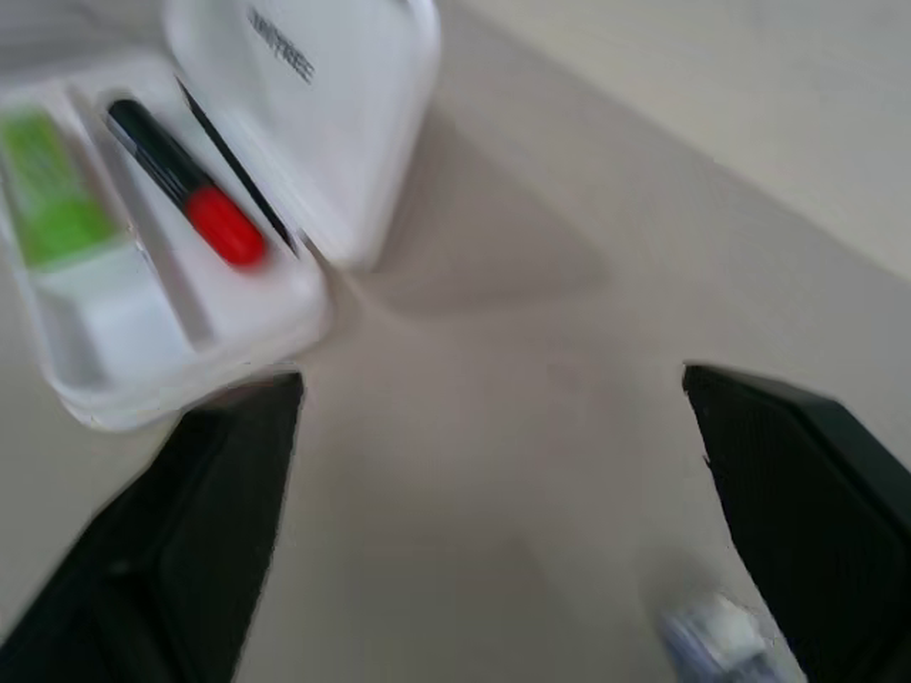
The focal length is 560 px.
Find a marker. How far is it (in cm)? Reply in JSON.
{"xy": [175, 171], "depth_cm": 20.8}
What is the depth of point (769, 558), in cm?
7.6
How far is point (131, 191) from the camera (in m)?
0.218
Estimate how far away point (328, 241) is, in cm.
19.9
